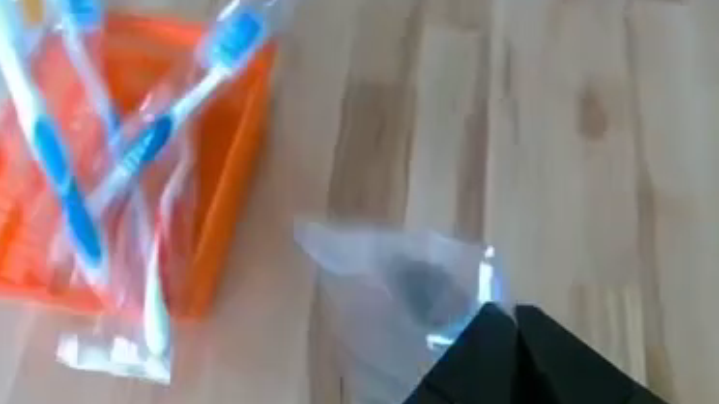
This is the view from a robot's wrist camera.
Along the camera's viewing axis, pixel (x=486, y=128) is 37.3 cm out.
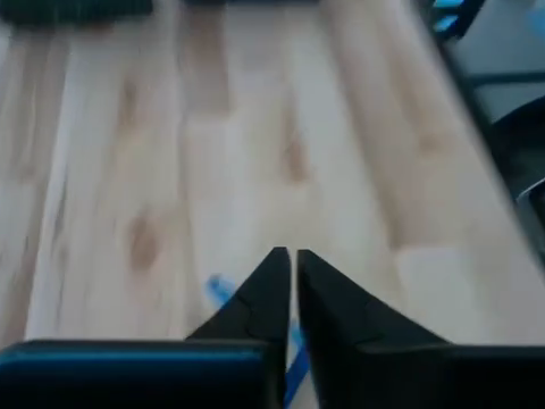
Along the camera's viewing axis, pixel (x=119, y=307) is 21.1 cm out.
